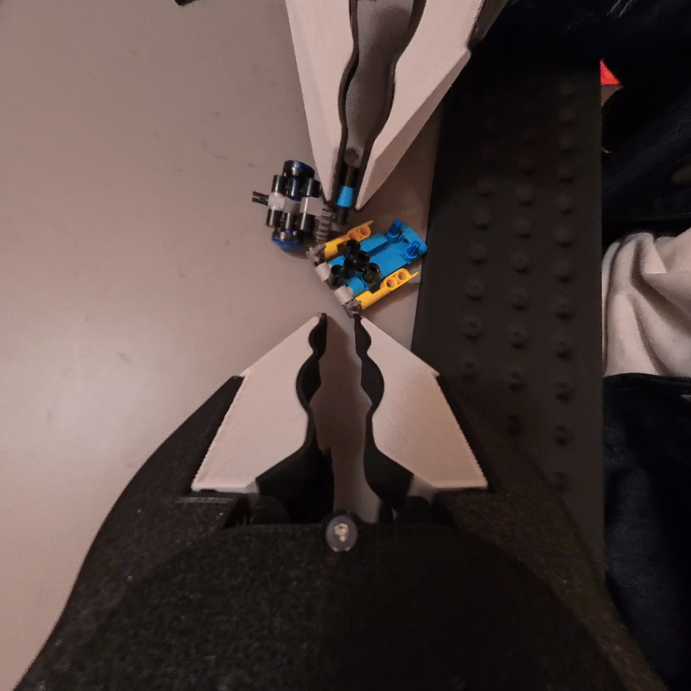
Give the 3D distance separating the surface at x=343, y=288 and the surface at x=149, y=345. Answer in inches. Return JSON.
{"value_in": 3.8}
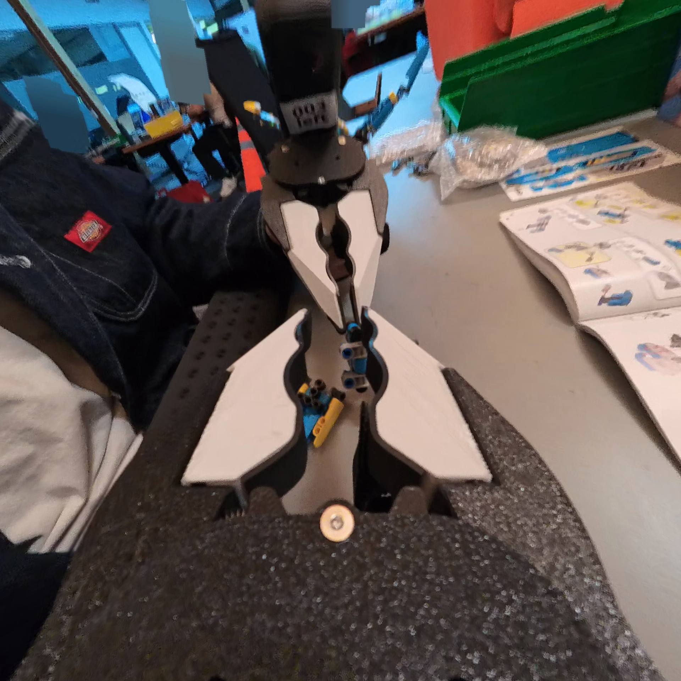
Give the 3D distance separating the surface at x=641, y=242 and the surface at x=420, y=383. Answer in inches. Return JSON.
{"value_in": 10.7}
